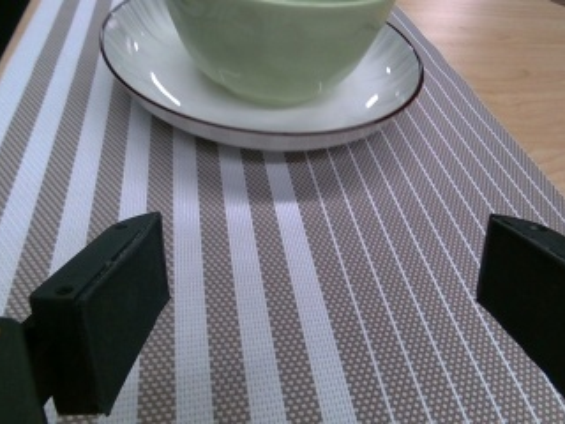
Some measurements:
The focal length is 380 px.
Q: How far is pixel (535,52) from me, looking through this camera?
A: 13.2 in
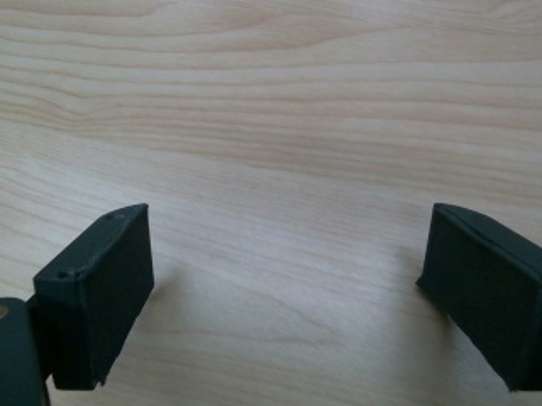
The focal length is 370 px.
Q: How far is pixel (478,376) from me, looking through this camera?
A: 3.7 in
